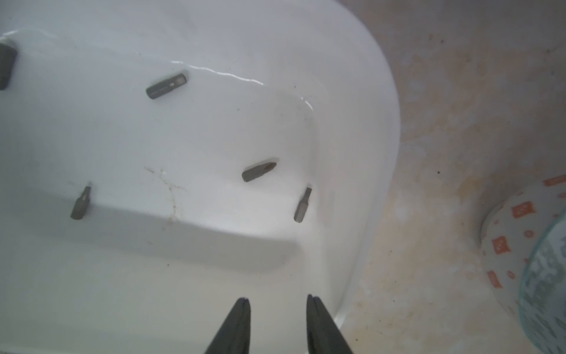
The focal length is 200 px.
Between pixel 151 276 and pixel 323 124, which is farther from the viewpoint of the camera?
pixel 151 276

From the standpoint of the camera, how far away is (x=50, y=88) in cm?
12.7

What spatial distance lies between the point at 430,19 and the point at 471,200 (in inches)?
4.90

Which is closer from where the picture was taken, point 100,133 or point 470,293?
point 100,133

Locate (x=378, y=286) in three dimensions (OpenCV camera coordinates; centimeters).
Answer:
(8.5, 8.1, 17.0)

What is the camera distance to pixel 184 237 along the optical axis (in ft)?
0.50

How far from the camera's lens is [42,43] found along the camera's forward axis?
0.396 feet

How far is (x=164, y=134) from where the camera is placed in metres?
0.14

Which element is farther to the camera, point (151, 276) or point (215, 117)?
point (151, 276)

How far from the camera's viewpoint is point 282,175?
0.474 ft

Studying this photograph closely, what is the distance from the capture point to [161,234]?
6.01 inches

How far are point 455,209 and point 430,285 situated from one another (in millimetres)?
65

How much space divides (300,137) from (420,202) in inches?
4.13

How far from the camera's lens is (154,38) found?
0.383 feet

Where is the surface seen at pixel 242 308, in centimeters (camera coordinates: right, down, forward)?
(-1.5, 4.8, 8.3)

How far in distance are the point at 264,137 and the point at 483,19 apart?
156 mm

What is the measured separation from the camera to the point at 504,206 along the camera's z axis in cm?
13.1

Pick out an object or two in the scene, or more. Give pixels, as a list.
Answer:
- storage box [372,147]
